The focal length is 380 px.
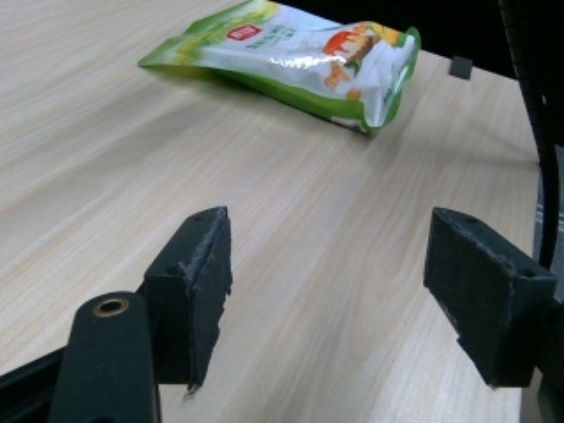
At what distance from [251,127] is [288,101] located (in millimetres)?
40

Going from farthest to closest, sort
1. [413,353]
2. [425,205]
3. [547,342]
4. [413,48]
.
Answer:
[413,48], [425,205], [413,353], [547,342]

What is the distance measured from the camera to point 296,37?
310 mm

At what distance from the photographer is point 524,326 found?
7.0 centimetres

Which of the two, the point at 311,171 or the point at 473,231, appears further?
the point at 311,171

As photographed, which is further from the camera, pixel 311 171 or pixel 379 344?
pixel 311 171

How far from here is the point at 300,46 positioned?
0.960 ft

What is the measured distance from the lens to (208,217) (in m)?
0.10

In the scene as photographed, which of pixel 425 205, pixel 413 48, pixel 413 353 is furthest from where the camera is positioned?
pixel 413 48

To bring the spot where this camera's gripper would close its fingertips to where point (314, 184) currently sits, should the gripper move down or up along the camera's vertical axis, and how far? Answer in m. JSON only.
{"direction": "up", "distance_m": 0.025}

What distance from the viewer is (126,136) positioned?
254mm

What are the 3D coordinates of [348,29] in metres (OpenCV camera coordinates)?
(0.052, -0.144, 0.299)

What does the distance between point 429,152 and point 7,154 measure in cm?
27.5

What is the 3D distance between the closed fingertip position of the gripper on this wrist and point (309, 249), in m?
0.09

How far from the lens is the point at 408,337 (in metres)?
0.17

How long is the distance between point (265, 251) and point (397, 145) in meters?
0.14

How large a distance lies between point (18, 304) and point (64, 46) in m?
0.25

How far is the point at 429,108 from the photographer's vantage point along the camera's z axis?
320 millimetres

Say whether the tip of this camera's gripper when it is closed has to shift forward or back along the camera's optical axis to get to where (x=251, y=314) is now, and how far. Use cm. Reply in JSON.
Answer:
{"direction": "forward", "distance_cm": 6.3}

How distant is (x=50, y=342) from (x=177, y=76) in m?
0.22

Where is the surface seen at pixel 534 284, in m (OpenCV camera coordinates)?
(0.046, 0.013, 0.068)

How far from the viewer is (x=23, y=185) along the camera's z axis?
0.710 ft

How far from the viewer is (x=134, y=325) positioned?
0.06m

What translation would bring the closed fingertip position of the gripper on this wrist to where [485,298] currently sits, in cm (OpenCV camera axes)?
(2.8, 1.0, -3.7)

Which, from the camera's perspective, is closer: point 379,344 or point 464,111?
point 379,344

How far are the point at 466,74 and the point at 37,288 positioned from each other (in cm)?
38.8

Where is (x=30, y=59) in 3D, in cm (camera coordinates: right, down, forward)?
(-19.9, -12.1, 31.0)
